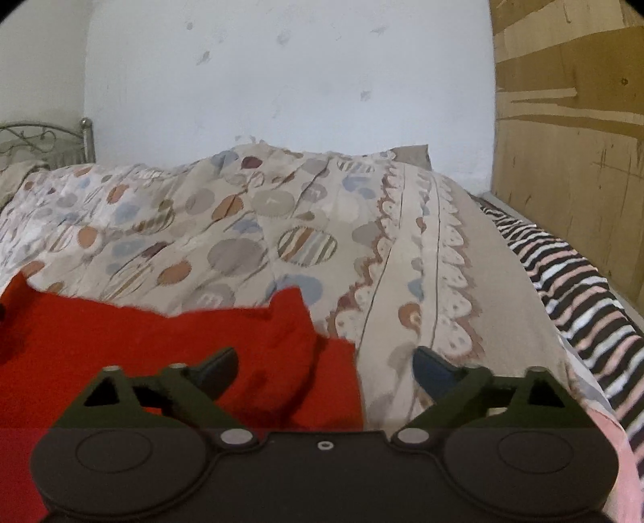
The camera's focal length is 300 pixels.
Give the depth of the point at (467, 52) relative to the camera. Roughly is fine. Say it as you would aloud.
Answer:
Ninety-seven centimetres
If I'm looking through this camera, how far away is the point at (435, 81)? Roughly is fine. Say it as you would aloud.
Answer:
One hundred eight centimetres
How far from the camera would you say the point at (535, 328) is? Roughly is fine. Say it as you would aloud.
Answer:
Twenty-six centimetres
Which is closer to the camera if you compare the point at (166, 144) and the point at (180, 231)?
Answer:
The point at (180, 231)
How much distance separates the camera from the point at (517, 357)? Roughly is fine. Say it as you would aloud.
Answer:
Twenty-one centimetres
Estimate the camera's range to the point at (560, 167). Roughly is fine. Say it as you would aloud.
Answer:
Sixty-six centimetres
